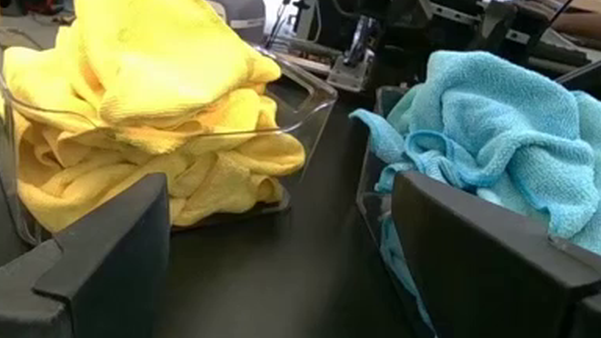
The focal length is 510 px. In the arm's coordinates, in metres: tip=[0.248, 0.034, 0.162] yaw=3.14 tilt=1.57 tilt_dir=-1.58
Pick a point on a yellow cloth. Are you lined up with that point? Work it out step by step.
Yellow cloth: at (143, 102)
Spot straight below the gripper: below the picture
Error right in the picture ~ -0.053 m
Error up in the picture ~ 0.183 m
Picture right, in the arm's axes = (cos(yaw), sin(yaw)) = (cos(3.14), sin(3.14)) = (-1.000, 0.002)
Picture up, in the arm's axes = (-sin(yaw), cos(yaw)) = (-0.002, -1.000)
Move = error right * picture right + error up * picture up = -0.053 * (-1.000, 0.002) + 0.183 * (-0.002, -1.000) = (0.053, -0.183) m
New position = tip + move = (0.248, 0.034) + (0.053, -0.183) = (0.301, -0.149) m
Distance to move = sqrt(0.053**2 + (-0.183)**2) = 0.191 m
Lined up (within 0.02 m)? 0.191 >= 0.02, so no
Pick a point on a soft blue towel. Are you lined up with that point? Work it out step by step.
Soft blue towel: at (512, 138)
Spot straight below the gripper: below the picture
Error right in the picture ~ 0.156 m
Error up in the picture ~ 0.166 m
Picture right, in the arm's axes = (cos(yaw), sin(yaw)) = (cos(3.14), sin(3.14)) = (-1.000, 0.002)
Picture up, in the arm's axes = (-sin(yaw), cos(yaw)) = (-0.002, -1.000)
Move = error right * picture right + error up * picture up = 0.156 * (-1.000, 0.002) + 0.166 * (-0.002, -1.000) = (-0.156, -0.166) m
New position = tip + move = (0.248, 0.034) + (-0.156, -0.166) = (0.092, -0.132) m
Distance to move = sqrt((-0.156)**2 + (-0.166)**2) = 0.228 m
Lined up (within 0.02 m)? 0.228 >= 0.02, so no
